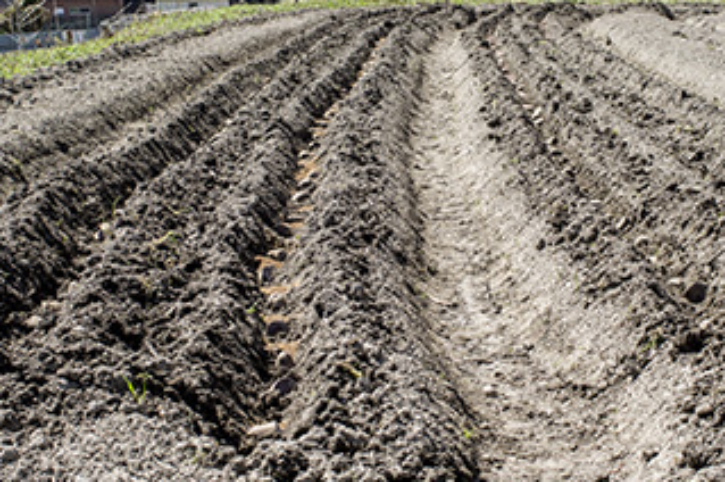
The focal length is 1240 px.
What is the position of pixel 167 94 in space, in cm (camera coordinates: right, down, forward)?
(-253, -190, 1610)

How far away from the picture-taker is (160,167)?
11.6 metres

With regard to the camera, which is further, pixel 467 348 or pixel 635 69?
pixel 635 69

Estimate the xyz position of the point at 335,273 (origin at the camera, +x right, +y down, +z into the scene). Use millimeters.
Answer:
(-166, 201, 7658)

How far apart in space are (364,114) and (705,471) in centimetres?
946

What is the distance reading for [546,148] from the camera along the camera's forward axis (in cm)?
1200

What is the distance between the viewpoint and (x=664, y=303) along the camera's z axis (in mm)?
7051

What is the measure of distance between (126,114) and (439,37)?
40.4ft

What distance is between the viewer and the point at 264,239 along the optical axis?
9.21 meters

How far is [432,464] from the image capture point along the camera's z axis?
17.5ft

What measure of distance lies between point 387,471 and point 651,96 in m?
10.7

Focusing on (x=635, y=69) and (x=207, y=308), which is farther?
(x=635, y=69)

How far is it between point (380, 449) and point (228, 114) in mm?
9937

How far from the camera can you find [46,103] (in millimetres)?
14232

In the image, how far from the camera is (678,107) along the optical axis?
13.8 meters

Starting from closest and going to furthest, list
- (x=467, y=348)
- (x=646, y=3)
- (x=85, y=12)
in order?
(x=467, y=348), (x=646, y=3), (x=85, y=12)

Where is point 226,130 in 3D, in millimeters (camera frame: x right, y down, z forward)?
(-1420, -1152, 12954)

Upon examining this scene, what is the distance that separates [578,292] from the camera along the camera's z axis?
25.5ft

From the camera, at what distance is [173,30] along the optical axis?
82.8 feet

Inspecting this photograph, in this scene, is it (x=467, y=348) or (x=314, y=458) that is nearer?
(x=314, y=458)

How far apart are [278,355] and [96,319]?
993mm

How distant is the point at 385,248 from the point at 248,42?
1421 centimetres

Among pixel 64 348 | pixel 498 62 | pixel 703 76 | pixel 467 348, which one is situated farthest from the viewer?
pixel 498 62
